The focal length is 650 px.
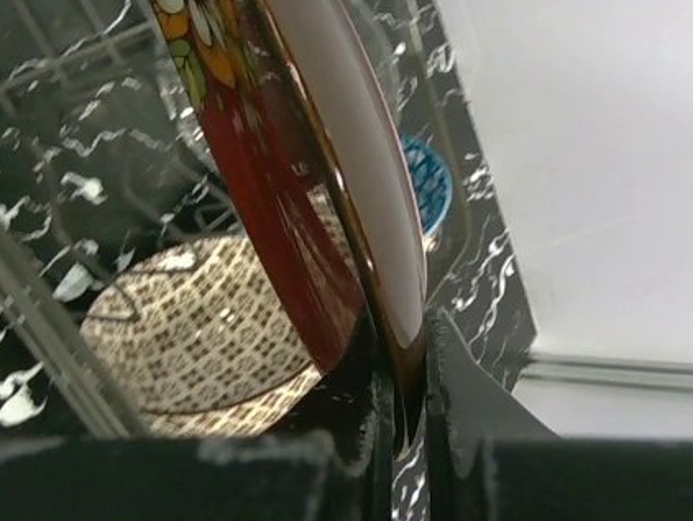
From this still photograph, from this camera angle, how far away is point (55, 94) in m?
0.326

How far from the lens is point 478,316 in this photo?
0.682 m

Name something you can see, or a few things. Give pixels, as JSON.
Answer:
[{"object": "round red floral plate", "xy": [281, 110]}]

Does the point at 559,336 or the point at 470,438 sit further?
the point at 559,336

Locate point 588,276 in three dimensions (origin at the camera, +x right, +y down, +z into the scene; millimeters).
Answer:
(281, 19, 722)

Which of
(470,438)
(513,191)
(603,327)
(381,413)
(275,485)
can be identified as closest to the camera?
(275,485)

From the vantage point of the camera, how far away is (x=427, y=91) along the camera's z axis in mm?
602

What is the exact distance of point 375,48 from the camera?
0.536 meters

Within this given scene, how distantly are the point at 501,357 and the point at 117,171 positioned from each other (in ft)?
1.652

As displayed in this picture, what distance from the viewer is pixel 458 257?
62.5cm

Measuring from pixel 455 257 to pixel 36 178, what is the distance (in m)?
0.406

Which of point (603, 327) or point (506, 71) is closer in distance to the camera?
point (506, 71)

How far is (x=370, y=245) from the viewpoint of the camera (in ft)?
0.317

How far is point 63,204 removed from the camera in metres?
0.330

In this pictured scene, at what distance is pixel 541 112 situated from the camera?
0.633 meters

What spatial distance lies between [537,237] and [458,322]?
0.163m

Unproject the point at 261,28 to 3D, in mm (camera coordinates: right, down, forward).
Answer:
(-12, -33, 93)

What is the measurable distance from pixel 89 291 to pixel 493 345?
475 mm
